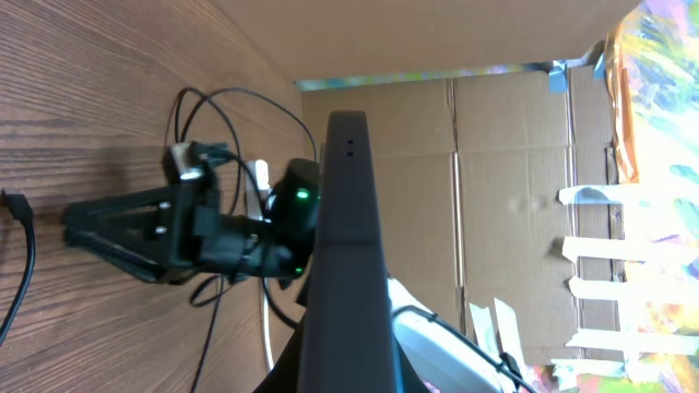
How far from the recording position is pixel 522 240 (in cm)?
98.2

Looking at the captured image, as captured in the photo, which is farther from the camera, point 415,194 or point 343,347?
point 415,194

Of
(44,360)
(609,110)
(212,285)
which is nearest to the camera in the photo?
(44,360)

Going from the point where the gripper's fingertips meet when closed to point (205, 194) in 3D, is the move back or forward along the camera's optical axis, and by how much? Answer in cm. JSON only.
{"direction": "forward", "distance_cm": 20.7}

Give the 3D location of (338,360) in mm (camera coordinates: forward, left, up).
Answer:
(58, 2, -27)

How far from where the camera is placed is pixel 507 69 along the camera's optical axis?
0.983 metres

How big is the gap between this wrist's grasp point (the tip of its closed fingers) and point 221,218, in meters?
0.240

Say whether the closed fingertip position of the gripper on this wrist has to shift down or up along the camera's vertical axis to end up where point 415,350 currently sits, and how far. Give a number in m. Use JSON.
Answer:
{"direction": "down", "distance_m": 0.126}

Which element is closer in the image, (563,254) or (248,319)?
(248,319)

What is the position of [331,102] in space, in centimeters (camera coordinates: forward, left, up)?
(108.0, 5.8, 28.9)

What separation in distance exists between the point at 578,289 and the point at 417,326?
826 mm

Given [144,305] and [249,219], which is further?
[144,305]

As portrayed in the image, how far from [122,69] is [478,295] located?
964mm

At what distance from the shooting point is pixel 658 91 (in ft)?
3.031

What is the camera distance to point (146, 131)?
41.7 centimetres

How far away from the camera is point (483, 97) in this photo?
994 mm

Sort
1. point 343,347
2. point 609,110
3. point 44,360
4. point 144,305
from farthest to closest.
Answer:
point 609,110 → point 144,305 → point 44,360 → point 343,347

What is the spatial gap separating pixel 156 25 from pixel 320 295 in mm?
502

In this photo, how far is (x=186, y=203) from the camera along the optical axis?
291mm

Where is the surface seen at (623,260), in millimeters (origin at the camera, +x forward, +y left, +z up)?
(944, -732, -170)

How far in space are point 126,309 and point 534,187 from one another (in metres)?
0.969

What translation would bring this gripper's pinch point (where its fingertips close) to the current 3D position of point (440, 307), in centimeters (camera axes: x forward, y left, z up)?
(92.5, -26.0, -28.4)

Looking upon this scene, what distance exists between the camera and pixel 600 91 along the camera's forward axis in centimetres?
94.5

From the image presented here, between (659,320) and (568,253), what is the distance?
285 mm

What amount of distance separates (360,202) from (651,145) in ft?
3.816

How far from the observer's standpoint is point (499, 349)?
0.995m

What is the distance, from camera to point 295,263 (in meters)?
0.354
